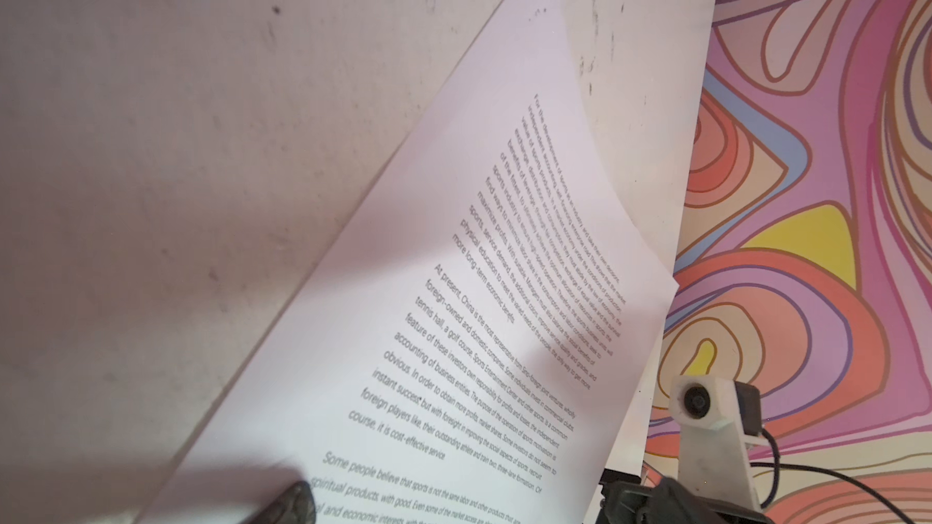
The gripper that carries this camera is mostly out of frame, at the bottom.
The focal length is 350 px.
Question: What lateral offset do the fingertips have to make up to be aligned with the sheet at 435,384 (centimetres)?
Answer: left: 1.4 centimetres

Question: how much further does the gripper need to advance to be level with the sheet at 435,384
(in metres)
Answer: 0.042 metres

